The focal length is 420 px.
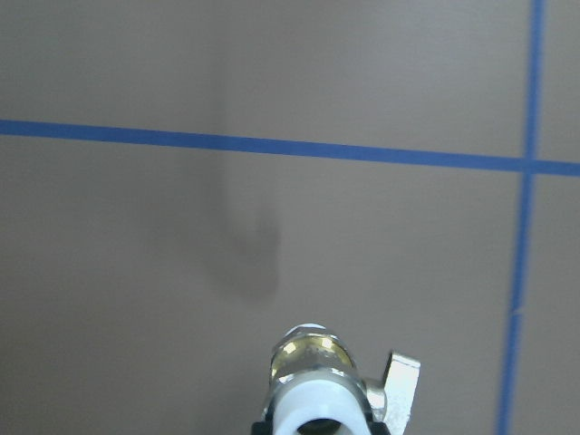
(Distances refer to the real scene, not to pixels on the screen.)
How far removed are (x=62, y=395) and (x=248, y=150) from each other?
0.209m

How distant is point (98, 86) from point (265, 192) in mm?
135

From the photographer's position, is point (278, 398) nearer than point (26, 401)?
Yes

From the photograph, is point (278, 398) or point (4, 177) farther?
point (4, 177)

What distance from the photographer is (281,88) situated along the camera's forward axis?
29.2 cm

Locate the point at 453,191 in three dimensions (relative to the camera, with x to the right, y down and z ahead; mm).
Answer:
(115, -20, 296)

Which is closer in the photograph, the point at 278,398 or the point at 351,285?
the point at 278,398

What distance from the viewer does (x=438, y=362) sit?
0.295 metres

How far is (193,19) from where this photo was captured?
0.290m

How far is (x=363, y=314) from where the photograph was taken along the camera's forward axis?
29.3 cm

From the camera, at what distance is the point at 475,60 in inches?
11.74

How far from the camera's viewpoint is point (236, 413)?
28.8 centimetres

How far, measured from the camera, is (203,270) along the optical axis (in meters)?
0.289

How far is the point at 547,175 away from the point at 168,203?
26.8cm

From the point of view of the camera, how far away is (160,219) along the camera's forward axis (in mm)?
288

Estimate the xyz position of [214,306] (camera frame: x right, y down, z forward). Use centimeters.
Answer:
(-5.2, 6.0, 28.9)

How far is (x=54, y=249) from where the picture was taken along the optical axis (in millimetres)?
285

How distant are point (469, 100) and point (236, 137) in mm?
166

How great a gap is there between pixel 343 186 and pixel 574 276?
17.8 cm

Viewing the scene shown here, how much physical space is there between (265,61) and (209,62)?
39 mm

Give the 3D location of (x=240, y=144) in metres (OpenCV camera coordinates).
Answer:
(-0.034, -0.052, 0.290)
